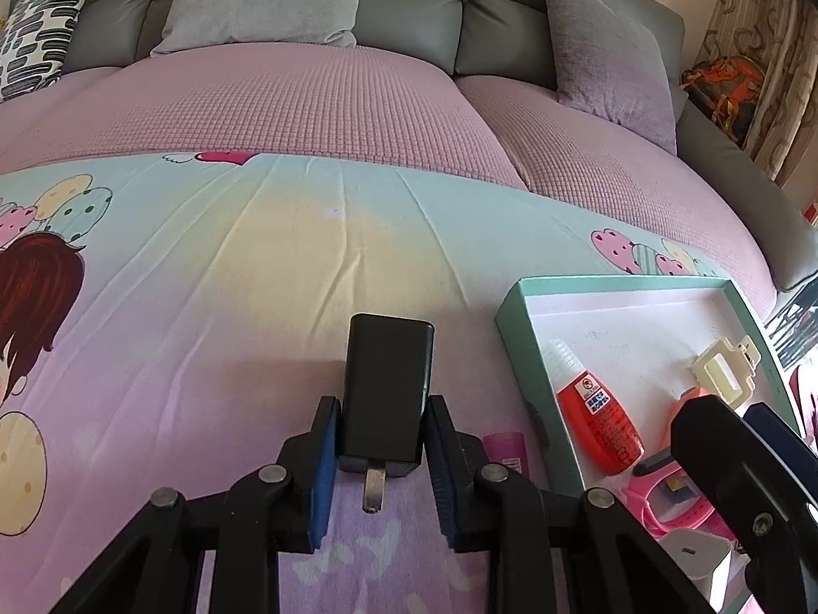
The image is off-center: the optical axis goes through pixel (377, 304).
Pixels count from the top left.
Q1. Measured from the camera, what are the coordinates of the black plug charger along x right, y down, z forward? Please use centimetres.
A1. 0.3, 2.4, 11.4

